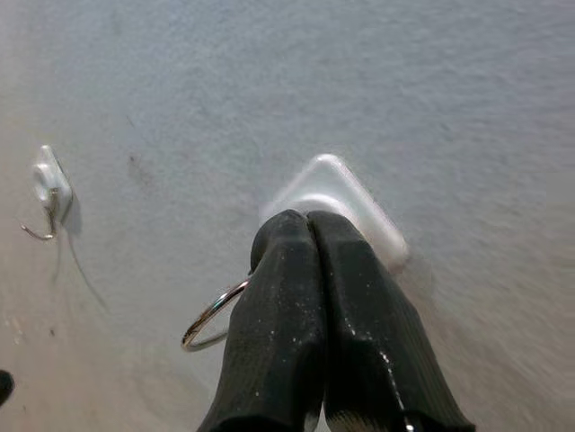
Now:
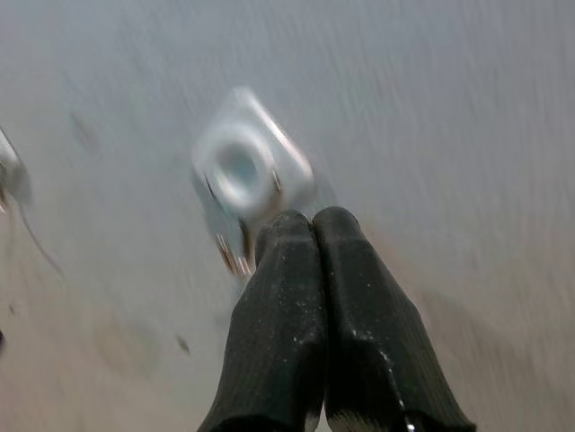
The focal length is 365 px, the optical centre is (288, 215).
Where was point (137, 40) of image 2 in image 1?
[209, 88]
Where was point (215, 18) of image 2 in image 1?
[302, 75]
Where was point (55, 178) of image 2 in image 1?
[107, 214]
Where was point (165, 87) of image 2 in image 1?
[237, 139]
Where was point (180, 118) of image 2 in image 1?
[251, 173]
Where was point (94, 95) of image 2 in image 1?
[157, 138]
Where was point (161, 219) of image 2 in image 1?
[219, 271]
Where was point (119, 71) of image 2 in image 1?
[186, 117]
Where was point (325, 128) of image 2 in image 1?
[427, 206]
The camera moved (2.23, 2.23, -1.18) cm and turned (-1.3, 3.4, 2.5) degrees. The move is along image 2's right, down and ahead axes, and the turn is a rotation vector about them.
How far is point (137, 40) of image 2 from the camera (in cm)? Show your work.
Match in image 1: (209, 88)
Lens distortion: small
Without the rotation = (209, 88) rotated by (1.3, -3.4, -2.5) degrees = (179, 81)
Shift in x = 179 - 137 = 42 px
Pixels from centre = 179 - 288 = -109 px
Depth = (focal length * move right - pixels from centre * move ahead) / shift = (365 * 2.23 - (-109) * (-1.18)) / 42 = (813.95 - 128.62) / 42 = 685.33 / 42 = 16.3 cm
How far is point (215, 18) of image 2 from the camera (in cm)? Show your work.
Match in image 1: (302, 75)
Lens distortion: small
Without the rotation = (302, 75) rotated by (1.3, -3.4, -2.5) degrees = (274, 65)
Shift in x = 274 - 215 = 59 px
Pixels from centre = 274 - 288 = -14 px
Depth = (focal length * move right - pixels from centre * move ahead) / shift = (365 * 2.23 - (-14) * (-1.18)) / 59 = (813.95 - 16.52) / 59 = 797.43 / 59 = 13.5 cm
